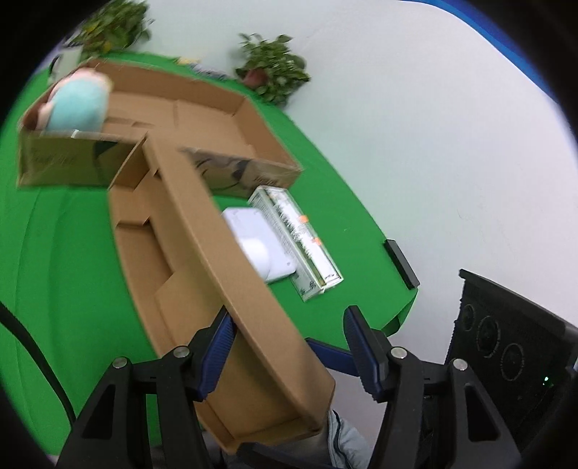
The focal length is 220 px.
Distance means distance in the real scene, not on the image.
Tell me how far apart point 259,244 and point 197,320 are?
108mm

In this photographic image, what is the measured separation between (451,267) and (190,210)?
0.689m

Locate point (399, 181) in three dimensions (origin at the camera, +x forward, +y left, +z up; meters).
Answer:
(0.656, -0.360, 0.231)

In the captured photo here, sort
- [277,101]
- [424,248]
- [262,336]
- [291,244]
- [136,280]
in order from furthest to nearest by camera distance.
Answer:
[277,101] > [424,248] > [291,244] > [136,280] > [262,336]

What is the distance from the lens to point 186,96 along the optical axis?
0.394 metres

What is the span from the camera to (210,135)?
0.382 m

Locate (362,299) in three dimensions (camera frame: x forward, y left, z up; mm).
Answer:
(382, -127, -90)

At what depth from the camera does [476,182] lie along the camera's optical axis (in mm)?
473

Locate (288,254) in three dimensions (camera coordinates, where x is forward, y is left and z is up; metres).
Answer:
(0.290, 0.004, -0.006)

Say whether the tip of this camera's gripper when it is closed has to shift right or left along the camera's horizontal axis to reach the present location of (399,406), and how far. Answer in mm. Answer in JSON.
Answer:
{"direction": "right", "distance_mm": 34}

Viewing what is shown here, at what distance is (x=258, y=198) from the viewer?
334 mm

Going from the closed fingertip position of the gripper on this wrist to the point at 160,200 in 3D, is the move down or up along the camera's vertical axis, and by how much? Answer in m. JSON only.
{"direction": "up", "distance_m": 0.083}

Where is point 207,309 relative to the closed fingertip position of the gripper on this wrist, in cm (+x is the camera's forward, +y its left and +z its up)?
(1.2, 5.8, -0.6)

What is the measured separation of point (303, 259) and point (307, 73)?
1143mm

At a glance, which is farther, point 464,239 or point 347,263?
point 464,239

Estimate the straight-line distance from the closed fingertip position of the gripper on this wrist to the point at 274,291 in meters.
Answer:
0.141

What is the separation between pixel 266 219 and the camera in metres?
0.307

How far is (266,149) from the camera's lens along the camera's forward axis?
0.424m

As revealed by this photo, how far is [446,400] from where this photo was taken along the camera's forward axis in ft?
0.173

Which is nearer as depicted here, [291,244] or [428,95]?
[291,244]

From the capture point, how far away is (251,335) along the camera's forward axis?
105 mm

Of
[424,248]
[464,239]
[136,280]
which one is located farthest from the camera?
[424,248]

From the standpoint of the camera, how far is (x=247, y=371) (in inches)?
4.94

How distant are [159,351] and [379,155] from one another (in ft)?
2.671

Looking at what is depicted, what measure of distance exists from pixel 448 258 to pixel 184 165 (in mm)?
692

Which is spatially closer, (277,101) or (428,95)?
(428,95)

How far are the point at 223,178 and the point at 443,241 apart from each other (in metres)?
0.627
